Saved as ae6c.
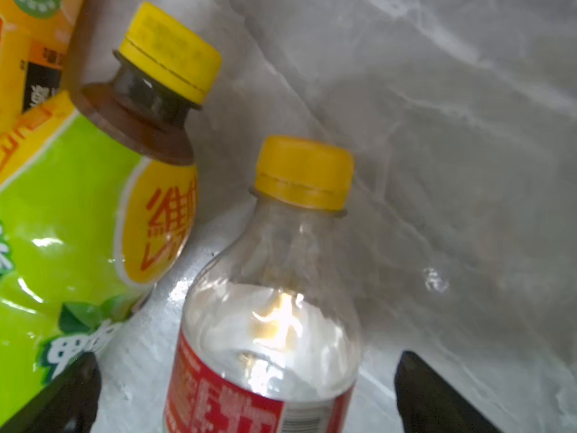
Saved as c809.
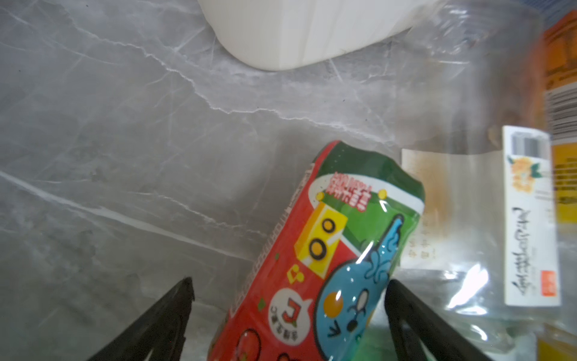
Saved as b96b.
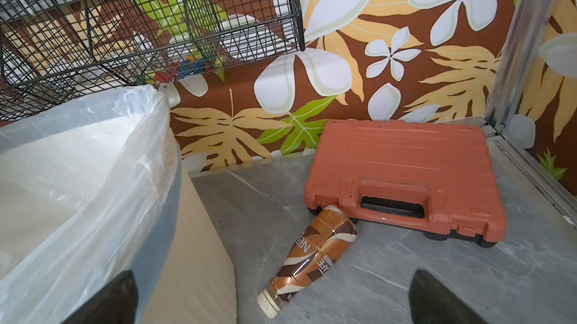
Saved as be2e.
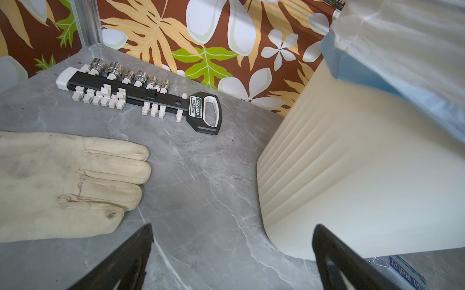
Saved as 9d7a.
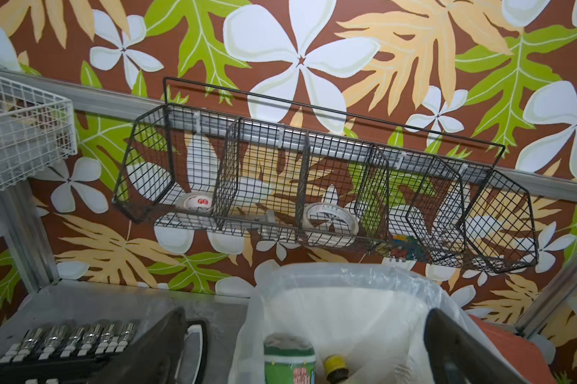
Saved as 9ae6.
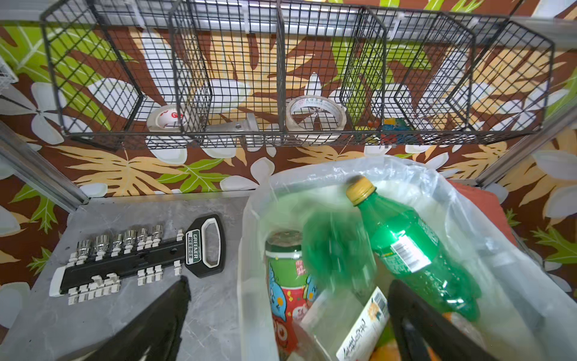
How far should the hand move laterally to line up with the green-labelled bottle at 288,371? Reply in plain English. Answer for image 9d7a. Laterally, the green-labelled bottle at 288,371 lies away from the gripper tips by 1.4 cm to the left.
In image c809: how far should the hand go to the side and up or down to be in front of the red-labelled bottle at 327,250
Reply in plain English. You point straight at the red-labelled bottle at 327,250 after moving 1.7 cm to the right and 2.7 cm up.
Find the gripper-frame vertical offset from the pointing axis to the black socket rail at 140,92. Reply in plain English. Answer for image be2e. To line the gripper up with the black socket rail at 140,92 in its own frame, it must move 2.1 cm up.
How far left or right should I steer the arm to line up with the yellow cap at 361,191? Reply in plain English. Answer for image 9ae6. To line the gripper up with the yellow cap at 361,191, it needs to move 8.3 cm to the right.
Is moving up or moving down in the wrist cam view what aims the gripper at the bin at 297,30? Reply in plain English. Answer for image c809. For pointing at the bin at 297,30, the required shift in the wrist image is up.
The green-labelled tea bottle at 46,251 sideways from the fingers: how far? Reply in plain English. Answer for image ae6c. Seen from the wrist camera, the green-labelled tea bottle at 46,251 is offset from the fingertips by 5.4 cm to the left.
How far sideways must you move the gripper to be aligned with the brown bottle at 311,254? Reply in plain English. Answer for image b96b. With respect to the gripper tips, the lateral displacement of the brown bottle at 311,254 is 5.8 cm to the right.
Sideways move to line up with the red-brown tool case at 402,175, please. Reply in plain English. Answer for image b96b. To be in line with the red-brown tool case at 402,175, the fingertips should slide 20.7 cm to the right.
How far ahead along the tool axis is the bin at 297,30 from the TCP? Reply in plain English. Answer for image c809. The approach-axis offset between the TCP and the bin at 297,30 is 7.1 cm.
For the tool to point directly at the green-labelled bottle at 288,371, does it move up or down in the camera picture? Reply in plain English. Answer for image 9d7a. In the wrist camera frame, the gripper points at the green-labelled bottle at 288,371 by going down.
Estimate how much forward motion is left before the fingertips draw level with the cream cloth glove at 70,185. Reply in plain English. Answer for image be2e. Depth-wise, along the approach, the cream cloth glove at 70,185 lies in front of the fingers by 10.6 cm.
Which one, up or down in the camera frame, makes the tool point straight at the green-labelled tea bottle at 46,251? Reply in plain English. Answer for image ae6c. To be aimed dead at the green-labelled tea bottle at 46,251, I should move in my camera view up.
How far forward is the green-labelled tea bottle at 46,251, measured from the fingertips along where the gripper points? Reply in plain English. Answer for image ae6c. The forward offset of the green-labelled tea bottle at 46,251 from the gripper's fingertips along the tool axis is 1.2 cm.
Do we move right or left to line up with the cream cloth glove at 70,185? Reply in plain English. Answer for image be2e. Aligning the TCP with the cream cloth glove at 70,185 requires a shift to the left.
